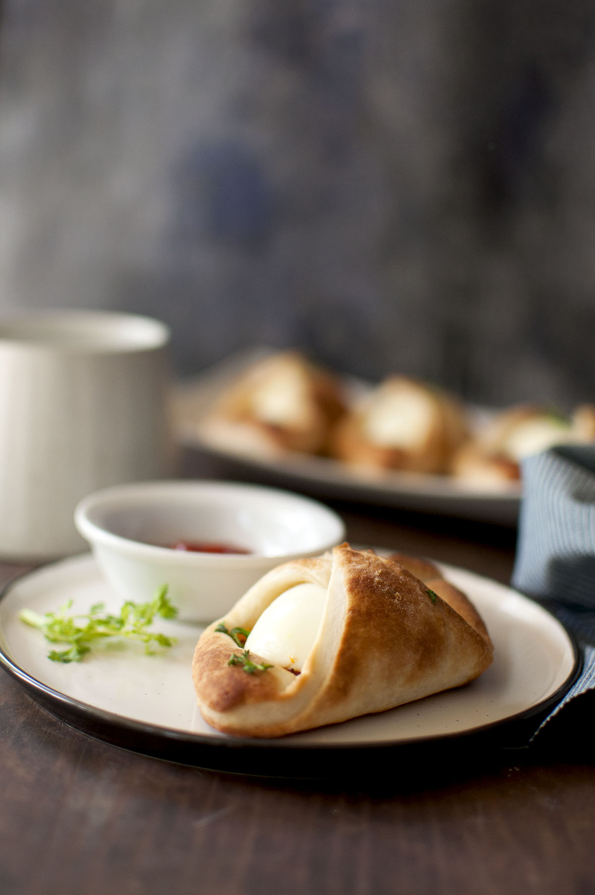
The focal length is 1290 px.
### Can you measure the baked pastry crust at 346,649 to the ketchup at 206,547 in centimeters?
about 12.7 centimeters

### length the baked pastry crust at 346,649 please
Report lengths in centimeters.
about 9.7 centimeters

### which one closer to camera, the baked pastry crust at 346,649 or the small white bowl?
the baked pastry crust

